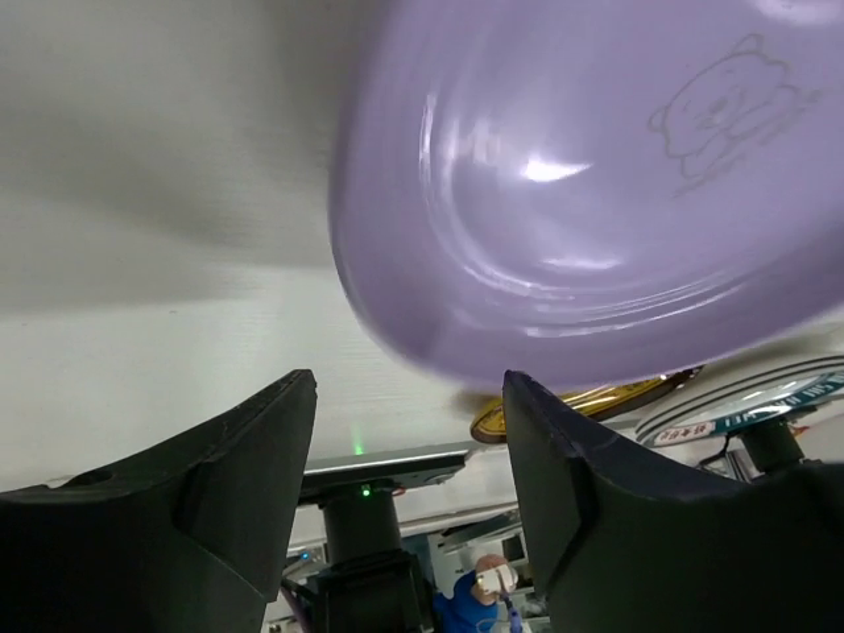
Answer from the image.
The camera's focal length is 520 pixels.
**Question:** Does the lilac plate at x=587, y=194 lie on the left-hand or right-hand side of the gripper?
**Answer:** right

**Question:** How far to go forward till I'm level with the tan plate at x=602, y=402? Roughly is fine. Don't use digits.
**Answer:** ten centimetres

**Question:** Report the depth value at the lilac plate at x=587, y=194. Roughly is fine. Don't use digits.
**Answer:** fifteen centimetres

**Question:** If the gripper were to line up with the tan plate at x=602, y=402, would it shift left or right?
**Answer:** right

